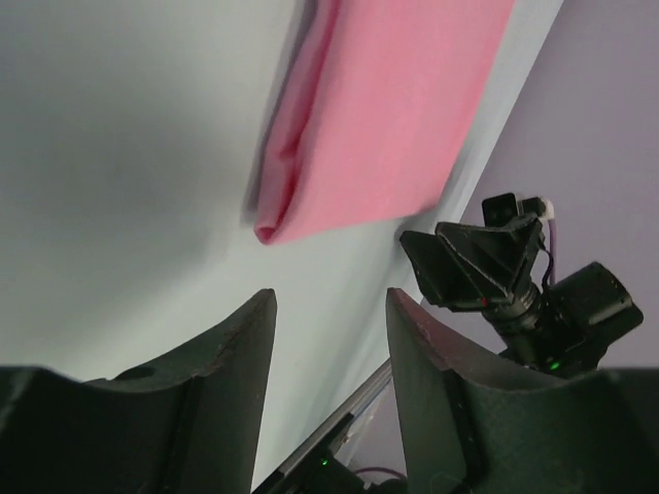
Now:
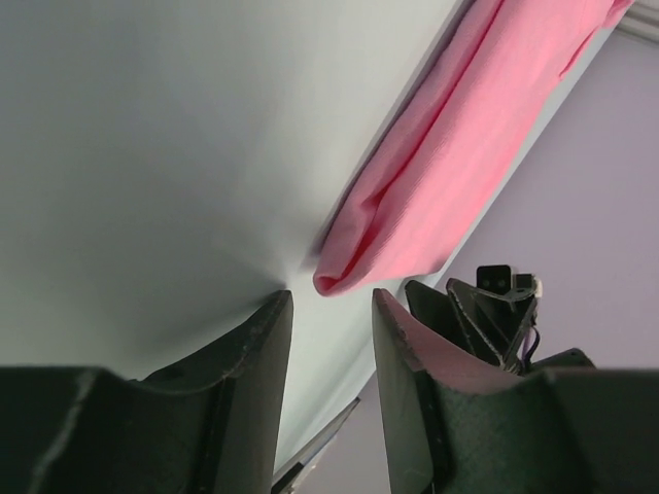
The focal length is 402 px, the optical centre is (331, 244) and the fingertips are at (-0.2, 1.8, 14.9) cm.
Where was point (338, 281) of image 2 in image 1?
[275, 230]
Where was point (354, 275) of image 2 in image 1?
[286, 222]
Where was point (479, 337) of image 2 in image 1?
[479, 274]
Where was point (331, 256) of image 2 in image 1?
[263, 208]
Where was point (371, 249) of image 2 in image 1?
[296, 198]
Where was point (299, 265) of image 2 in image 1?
[238, 220]
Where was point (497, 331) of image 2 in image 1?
[499, 264]
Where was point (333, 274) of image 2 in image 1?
[268, 224]
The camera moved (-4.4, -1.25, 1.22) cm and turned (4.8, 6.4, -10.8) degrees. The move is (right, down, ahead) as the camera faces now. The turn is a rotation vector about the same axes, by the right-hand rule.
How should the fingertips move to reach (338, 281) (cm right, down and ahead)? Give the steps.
Match in image 1: (275, 230)
Lens distortion: small
Without the rotation = (275, 230) rotated by (-4.8, -6.4, 10.8) degrees = (229, 249)
Parallax in x = 229 − 338 = -109 px
Pixels from centre = 229 − 331 = -102 px
Depth = (focal length × move right − pixels from centre × move ahead) / parallax = (402 × (-4.4) − (-102) × 1.22) / (-109) = (-1768.8 − (-124.44)) / (-109) = -1644.36 / (-109) = 15.1 cm
Right of the camera = (x − centre x) × depth / focal length = (338 − 331) × 15.1 / 402 = 0.3 cm
Down from the camera = (y − centre y) × depth / focal length = (281 − 244) × 15.1 / 402 = 1.4 cm
Offset = (right, down, depth) − fingertips = (0.3, 1.4, 15.1) − (-0.2, 1.8, 14.9) = (0.5, -0.4, 0.2) cm
Between the fingers? yes
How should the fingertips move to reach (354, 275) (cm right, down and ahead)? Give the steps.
Match in image 1: (286, 222)
Lens distortion: small
Without the rotation = (286, 222) rotated by (-4.8, -6.4, 10.8) degrees = (242, 243)
Parallax in x = 242 − 354 = -112 px
Pixels from centre = 242 − 331 = -89 px
Depth = (focal length × move right − pixels from centre × move ahead) / parallax = (402 × (-4.4) − (-89) × 1.22) / (-112) = (-1768.8 − (-108.58)) / (-112) = -1660.22 / (-112) = 14.8 cm
Right of the camera = (x − centre x) × depth / focal length = (354 − 331) × 14.8 / 402 = 0.8 cm
Down from the camera = (y − centre y) × depth / focal length = (275 − 244) × 14.8 / 402 = 1.1 cm
Offset = (right, down, depth) − fingertips = (0.8, 1.1, 14.8) − (-0.2, 1.8, 14.9) = (1.0, -0.7, -0.1) cm
Between the fingers? yes
